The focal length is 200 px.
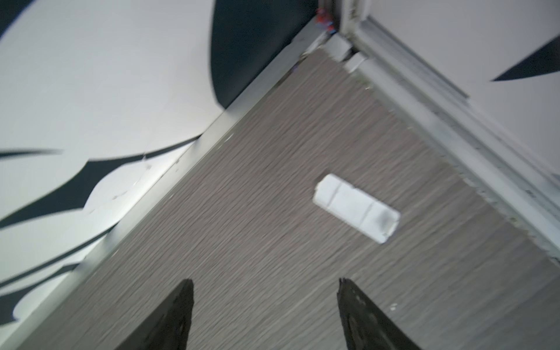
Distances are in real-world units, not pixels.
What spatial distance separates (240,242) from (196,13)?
0.172 meters

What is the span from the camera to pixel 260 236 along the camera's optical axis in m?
0.180

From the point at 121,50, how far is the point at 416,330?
10.62 inches

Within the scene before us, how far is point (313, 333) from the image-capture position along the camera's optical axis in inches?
6.22

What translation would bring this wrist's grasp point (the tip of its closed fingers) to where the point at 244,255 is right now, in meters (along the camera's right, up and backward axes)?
(-0.021, -0.018, -0.087)

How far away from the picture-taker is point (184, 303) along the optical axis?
0.082 m

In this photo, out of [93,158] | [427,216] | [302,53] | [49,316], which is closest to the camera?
[427,216]

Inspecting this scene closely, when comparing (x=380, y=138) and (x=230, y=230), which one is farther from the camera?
(x=230, y=230)

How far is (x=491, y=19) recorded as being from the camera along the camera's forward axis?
0.442 feet

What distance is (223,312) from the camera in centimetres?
18.0

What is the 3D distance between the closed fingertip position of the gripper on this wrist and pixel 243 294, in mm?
98

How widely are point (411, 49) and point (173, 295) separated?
269 mm

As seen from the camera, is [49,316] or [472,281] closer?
[472,281]

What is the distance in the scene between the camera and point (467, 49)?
0.158 meters

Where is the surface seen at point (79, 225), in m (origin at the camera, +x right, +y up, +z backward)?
(-0.207, -0.049, -0.216)

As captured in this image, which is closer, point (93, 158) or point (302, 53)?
point (93, 158)

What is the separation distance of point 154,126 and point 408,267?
24.0 cm

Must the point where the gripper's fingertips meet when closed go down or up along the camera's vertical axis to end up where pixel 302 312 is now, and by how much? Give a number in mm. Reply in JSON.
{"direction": "down", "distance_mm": 55}

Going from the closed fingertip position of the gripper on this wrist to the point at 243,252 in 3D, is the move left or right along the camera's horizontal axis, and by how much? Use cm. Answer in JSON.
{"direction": "left", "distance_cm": 2.2}

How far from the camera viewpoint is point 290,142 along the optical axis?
0.183 meters

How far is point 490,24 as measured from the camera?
13.7cm

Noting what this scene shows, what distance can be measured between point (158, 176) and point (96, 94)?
0.113m

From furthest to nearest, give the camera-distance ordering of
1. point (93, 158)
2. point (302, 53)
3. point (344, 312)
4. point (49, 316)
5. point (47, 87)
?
1. point (49, 316)
2. point (302, 53)
3. point (93, 158)
4. point (47, 87)
5. point (344, 312)

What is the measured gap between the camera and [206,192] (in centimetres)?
20.1

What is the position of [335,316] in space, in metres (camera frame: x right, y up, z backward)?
(0.054, -0.103, -0.155)

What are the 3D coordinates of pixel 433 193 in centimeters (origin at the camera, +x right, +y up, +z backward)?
(12.6, -1.2, -14.8)

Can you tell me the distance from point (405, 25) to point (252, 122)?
168 mm
